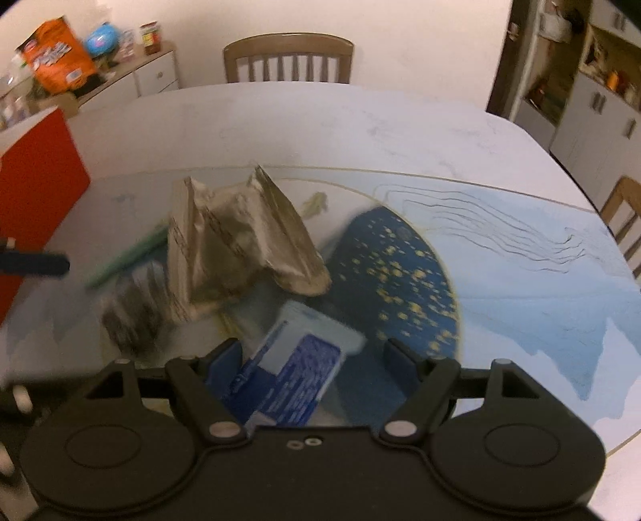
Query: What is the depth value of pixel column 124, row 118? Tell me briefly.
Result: The estimated depth of pixel column 124, row 118 from the camera is 0.388 m.
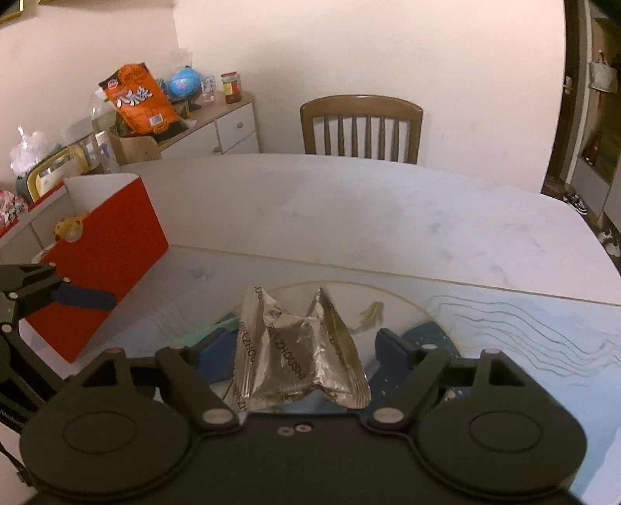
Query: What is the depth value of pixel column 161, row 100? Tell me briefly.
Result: The estimated depth of pixel column 161, row 100 from the camera is 0.595 m.
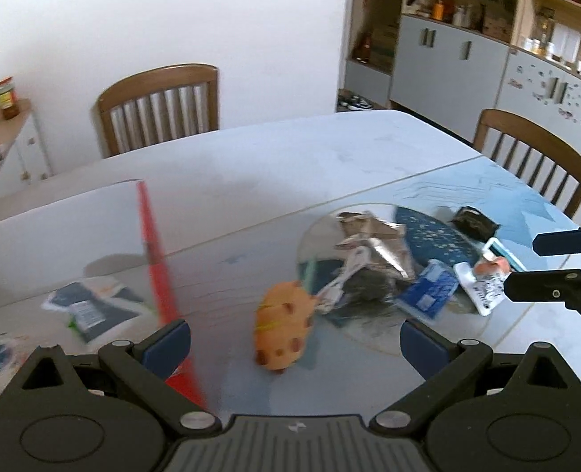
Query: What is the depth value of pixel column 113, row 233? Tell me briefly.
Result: The estimated depth of pixel column 113, row 233 from the camera is 0.314 m.
